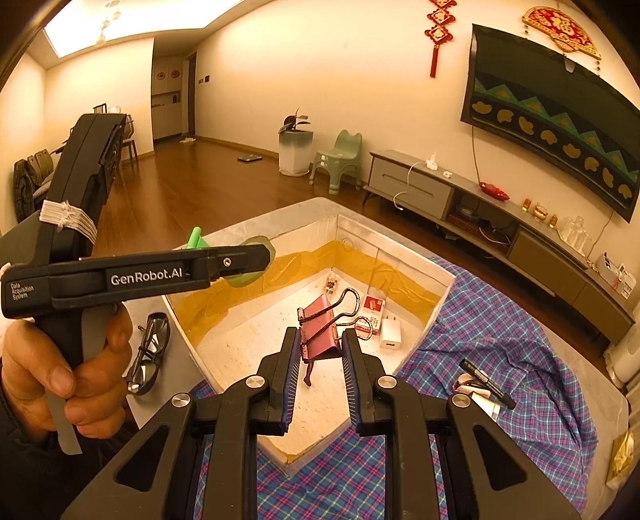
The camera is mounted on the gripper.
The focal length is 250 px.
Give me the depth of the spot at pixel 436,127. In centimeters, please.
143.4

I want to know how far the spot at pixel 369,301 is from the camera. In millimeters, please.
402

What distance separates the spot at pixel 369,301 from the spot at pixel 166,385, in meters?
0.340

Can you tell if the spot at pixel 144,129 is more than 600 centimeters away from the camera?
no

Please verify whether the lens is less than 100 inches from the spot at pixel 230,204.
yes

